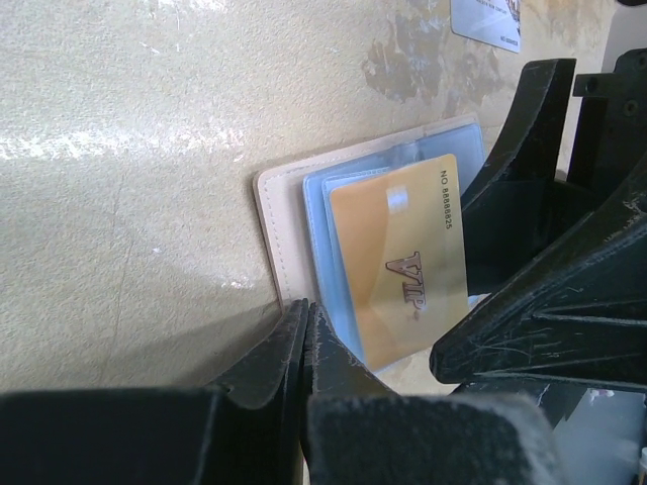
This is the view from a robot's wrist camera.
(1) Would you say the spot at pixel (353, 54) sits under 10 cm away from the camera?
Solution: No.
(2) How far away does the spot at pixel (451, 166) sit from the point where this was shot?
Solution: About 15.2 cm.
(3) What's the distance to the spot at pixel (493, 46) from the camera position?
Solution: About 24.1 cm.
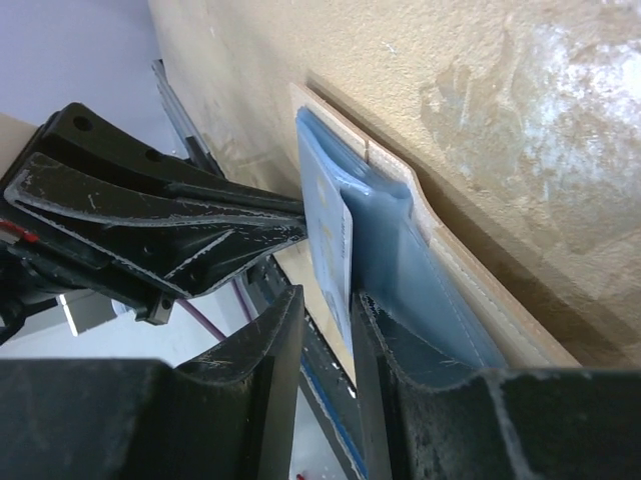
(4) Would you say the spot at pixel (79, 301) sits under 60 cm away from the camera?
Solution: No.
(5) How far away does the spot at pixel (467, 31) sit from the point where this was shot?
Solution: About 8.6 cm.
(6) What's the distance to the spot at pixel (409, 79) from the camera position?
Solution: About 10.7 cm.
